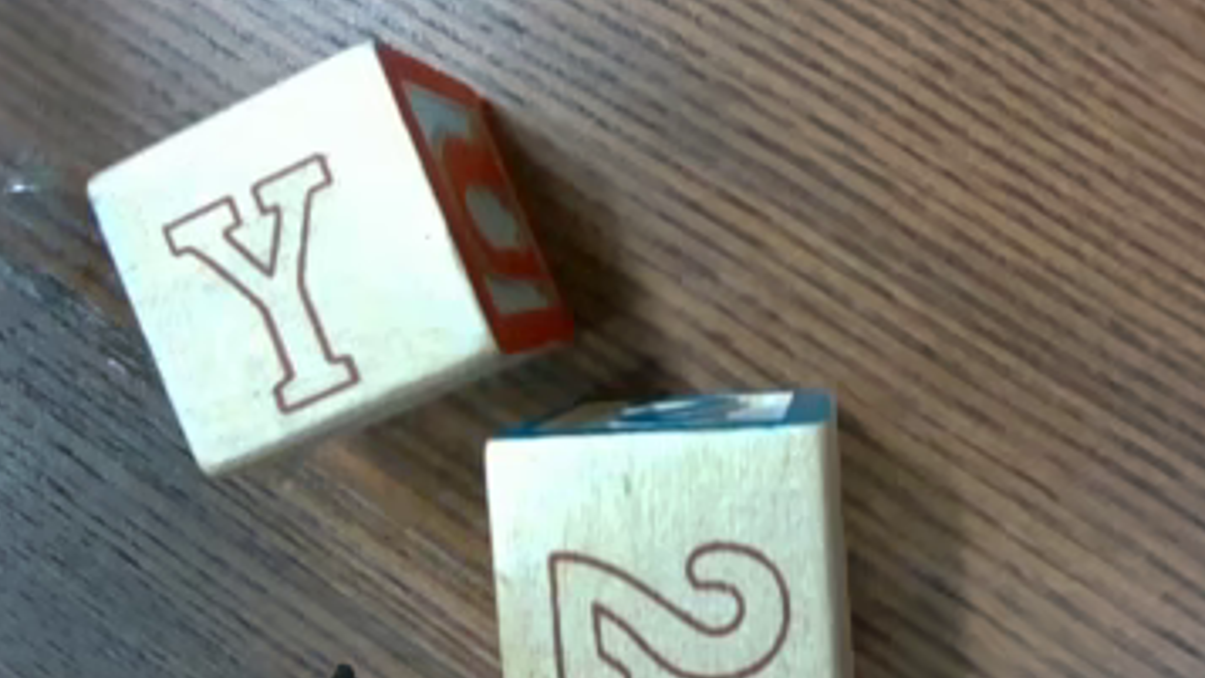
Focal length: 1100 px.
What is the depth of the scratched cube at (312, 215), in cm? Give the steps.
Real span ≈ 2.9 cm
Endpoints: (262, 93), (391, 408)
Span in the image = √((391 − 262)² + (408 − 93)²) = 340 px
Depth = focal length × real span / span in the image = 1100 × 2.9 / 340 = 9.4 cm
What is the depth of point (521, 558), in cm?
9.3
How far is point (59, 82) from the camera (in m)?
0.129
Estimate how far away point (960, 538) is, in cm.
11.7
